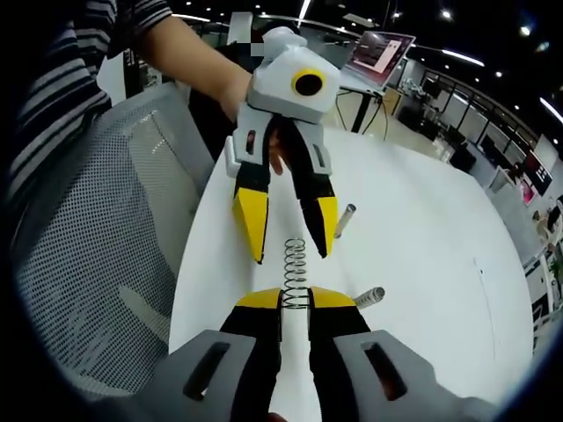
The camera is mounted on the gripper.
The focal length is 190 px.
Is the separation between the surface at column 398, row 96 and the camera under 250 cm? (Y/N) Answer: N
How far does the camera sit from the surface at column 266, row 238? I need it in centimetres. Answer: 23.4
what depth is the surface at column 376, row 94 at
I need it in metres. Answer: 0.437
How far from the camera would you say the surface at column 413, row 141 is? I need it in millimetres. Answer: 3240
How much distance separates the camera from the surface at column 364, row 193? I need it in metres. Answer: 0.331
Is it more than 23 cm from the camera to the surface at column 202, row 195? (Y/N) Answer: Y
